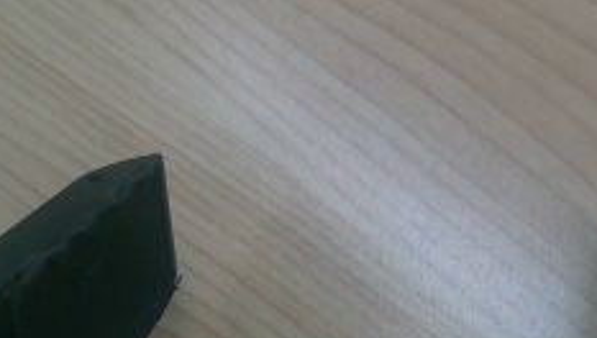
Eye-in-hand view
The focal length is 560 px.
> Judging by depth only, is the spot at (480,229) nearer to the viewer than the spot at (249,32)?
yep
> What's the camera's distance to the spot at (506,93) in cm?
approx. 12.4 centimetres
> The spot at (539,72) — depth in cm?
approx. 12.5 centimetres
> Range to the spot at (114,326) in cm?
approx. 7.7 centimetres
